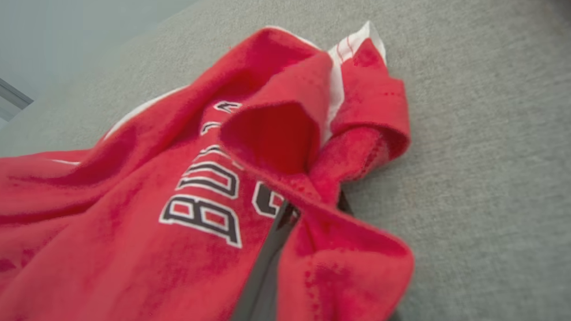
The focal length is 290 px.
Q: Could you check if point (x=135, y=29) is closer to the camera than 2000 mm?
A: Yes
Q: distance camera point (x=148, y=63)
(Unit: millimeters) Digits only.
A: 272
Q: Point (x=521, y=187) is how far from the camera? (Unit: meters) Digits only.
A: 0.082
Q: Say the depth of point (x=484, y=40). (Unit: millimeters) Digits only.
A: 112
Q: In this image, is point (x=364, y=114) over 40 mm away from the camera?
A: Yes
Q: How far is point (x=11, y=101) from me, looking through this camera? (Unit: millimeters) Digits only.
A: 957
